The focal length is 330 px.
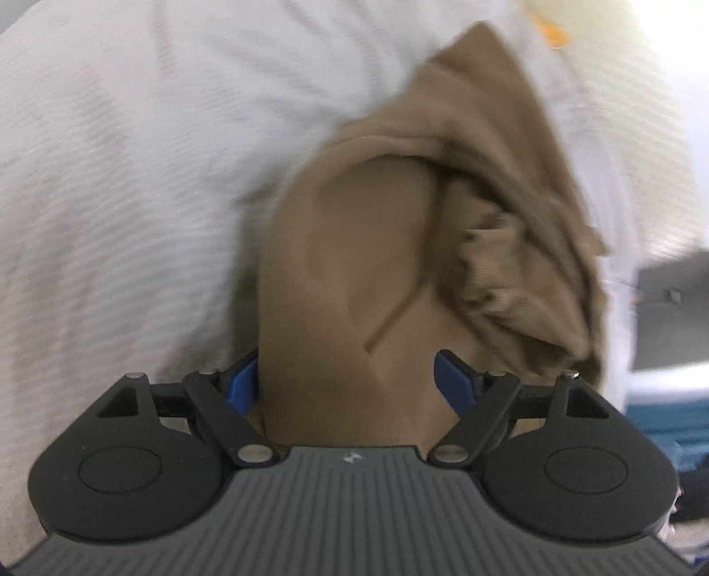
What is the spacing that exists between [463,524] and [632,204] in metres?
1.68

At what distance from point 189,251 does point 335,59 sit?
0.868 feet

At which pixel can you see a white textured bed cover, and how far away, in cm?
[133,177], 18.1 cm

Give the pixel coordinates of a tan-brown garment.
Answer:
(355, 265)

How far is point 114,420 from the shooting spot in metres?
0.06

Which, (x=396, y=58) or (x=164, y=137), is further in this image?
(x=396, y=58)

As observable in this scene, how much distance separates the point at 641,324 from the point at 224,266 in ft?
7.47

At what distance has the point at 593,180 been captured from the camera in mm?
796

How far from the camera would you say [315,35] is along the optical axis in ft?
0.99

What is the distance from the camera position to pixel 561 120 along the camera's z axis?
708mm

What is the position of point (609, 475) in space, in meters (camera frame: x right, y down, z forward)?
(0.050, 0.039, 0.043)

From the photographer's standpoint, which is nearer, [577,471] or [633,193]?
[577,471]

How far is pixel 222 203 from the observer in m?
0.22

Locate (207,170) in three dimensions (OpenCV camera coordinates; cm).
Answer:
(-10.6, -7.7, 21.5)

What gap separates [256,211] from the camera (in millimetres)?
236

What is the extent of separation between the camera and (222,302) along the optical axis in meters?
0.21

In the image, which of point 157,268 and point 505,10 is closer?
point 157,268

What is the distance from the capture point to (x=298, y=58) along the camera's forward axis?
0.28m

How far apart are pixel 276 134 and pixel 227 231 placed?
96 mm
